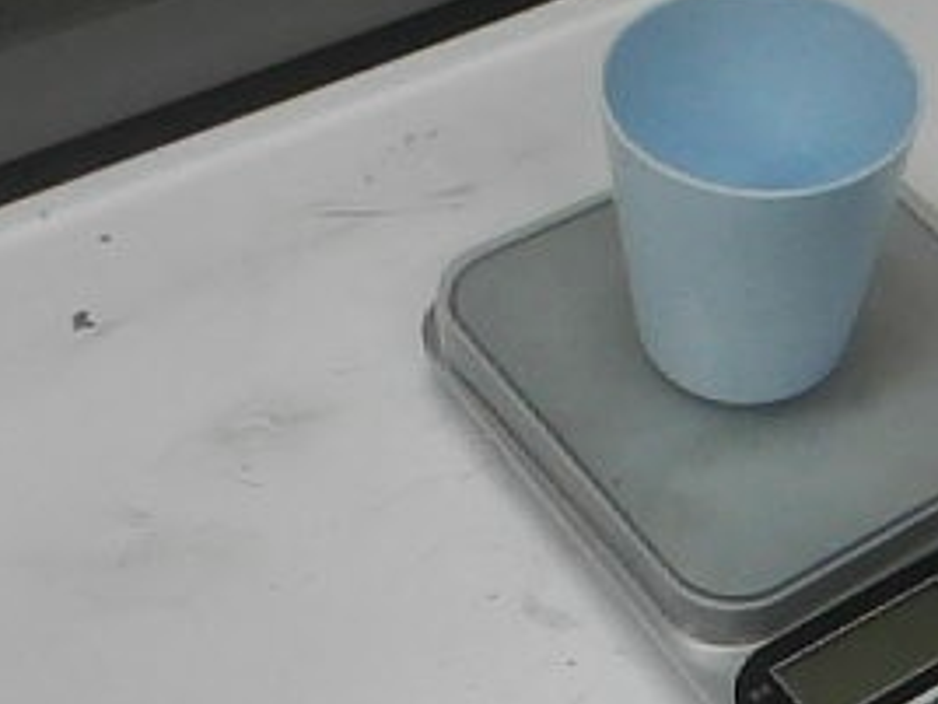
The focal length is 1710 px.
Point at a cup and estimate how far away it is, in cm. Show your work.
Position in the image: (761, 103)
Edge pixels: (617, 196), (894, 196)
Apparent span = 894 − 617 = 277 px
Physical span ≈ 6.4 cm
Distance = focal length × physical span ÷ apparent span = 1710 × 6.4 ÷ 277 = 39.5 cm
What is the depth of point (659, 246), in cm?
40.6
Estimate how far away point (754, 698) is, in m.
0.414
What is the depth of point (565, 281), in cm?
47.5
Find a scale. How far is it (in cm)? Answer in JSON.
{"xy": [901, 565], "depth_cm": 44.1}
